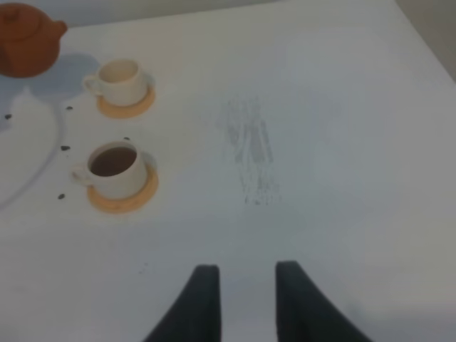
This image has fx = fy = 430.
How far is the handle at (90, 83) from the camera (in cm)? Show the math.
Actual span ≈ 2.3 cm
Edge pixels: (88, 76), (94, 95)
Apparent span = √((94 − 88)² + (95 − 76)²) = 20 px
Distance from the camera = focal length × actual span / apparent span = 430 × 2.3 / 20 = 49.4 cm
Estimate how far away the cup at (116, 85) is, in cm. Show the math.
Actual span ≈ 5.9 cm
Edge pixels: (100, 95), (143, 70)
Apparent span = √((143 − 100)² + (95 − 70)²) = 50 px
Distance from the camera = focal length × actual span / apparent span = 430 × 5.9 / 50 = 50.7 cm
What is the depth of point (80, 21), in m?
0.707
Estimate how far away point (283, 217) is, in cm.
40.1
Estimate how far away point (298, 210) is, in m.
0.405
